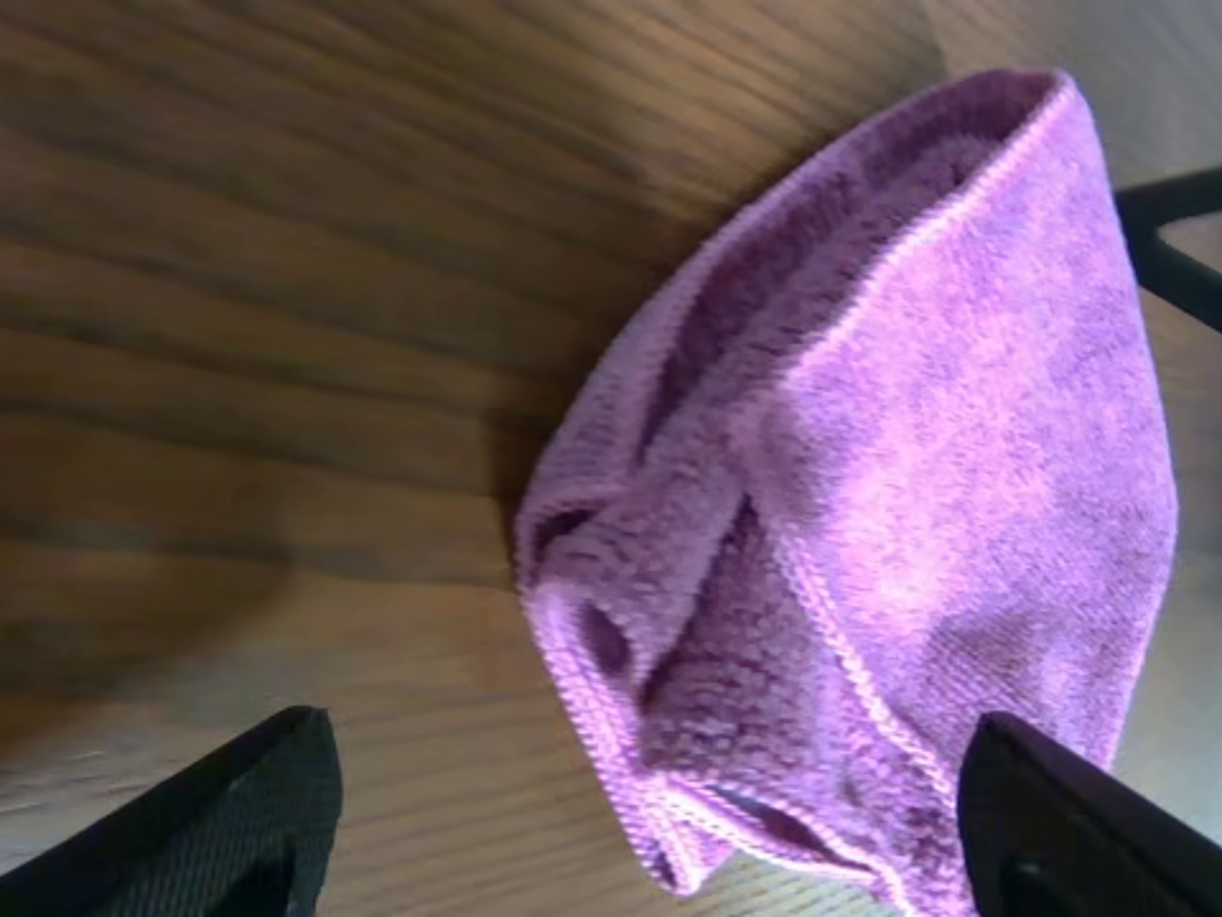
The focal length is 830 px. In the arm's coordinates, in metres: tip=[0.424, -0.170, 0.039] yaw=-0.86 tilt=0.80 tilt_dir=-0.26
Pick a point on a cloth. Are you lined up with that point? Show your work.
Cloth: pixel (849, 510)
Where the gripper would land if it went straight down: (439, 659)
Gap right in the picture ≈ 0.049 m
Gap up in the picture ≈ 0.024 m
Picture right, in the arm's axes = (cos(yaw), sin(yaw)) = (cos(-0.86), sin(-0.86)) = (0.652, -0.758)
Picture up, in the arm's axes = (-sin(yaw), cos(yaw)) = (0.758, 0.652)
Move = gap right · picture right + gap up · picture up = 0.049 · (0.652, -0.758) + 0.024 · (0.758, 0.652) = (0.050, -0.021) m
New position = tip + move = (0.424, -0.170) + (0.050, -0.021) = (0.474, -0.191) m
Distance to move = √(0.050² + (-0.021)²) = 0.054 m
Lined up (within 0.02 m)? 0.054 ≥ 0.02, so no
